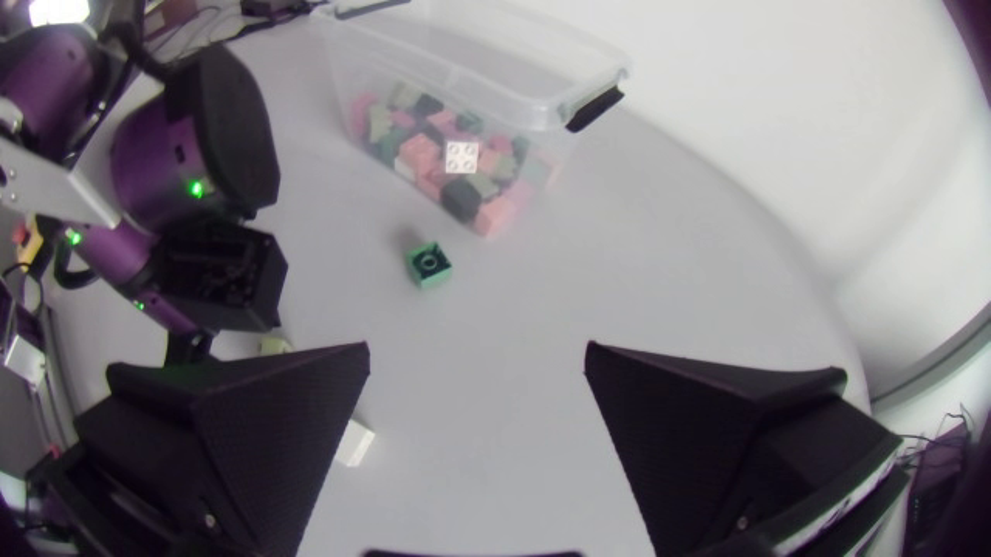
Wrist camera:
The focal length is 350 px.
1. For the dark green brick, is its width over 0.77 in?
Yes.
